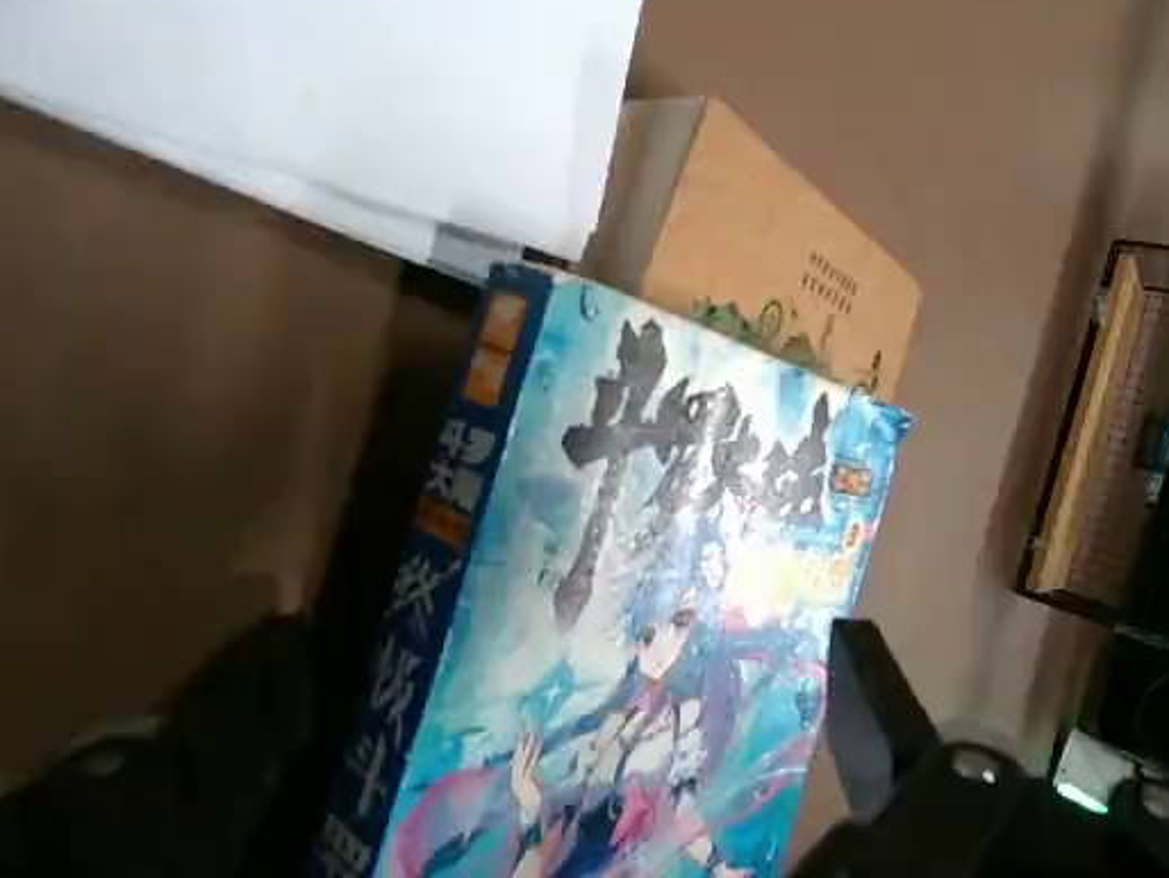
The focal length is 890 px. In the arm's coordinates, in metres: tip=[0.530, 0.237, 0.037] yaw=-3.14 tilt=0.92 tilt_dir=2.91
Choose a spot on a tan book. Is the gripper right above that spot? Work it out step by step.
Tan book: at (774, 253)
Going straight down, the gripper lands at: (573, 630)
Offset right in the picture ~ 0.093 m
Offset up in the picture ~ 0.050 m
Picture right, in the arm's axes = (cos(yaw), sin(yaw)) = (cos(-3.14), sin(-3.14)) = (-1.000, -0.002)
Picture up, in the arm's axes = (-sin(yaw), cos(yaw)) = (0.002, -1.000)
Move = offset right * picture right + offset up * picture up = 0.093 * (-1.000, -0.002) + 0.050 * (0.002, -1.000) = (-0.093, -0.050) m
Goal = tip + move = (0.530, 0.237) + (-0.093, -0.050) = (0.437, 0.187) m
Length of the move = sqrt((-0.093)**2 + (-0.050)**2) = 0.106 m
Lined up (within 0.02 m)? 0.106 >= 0.02, so no
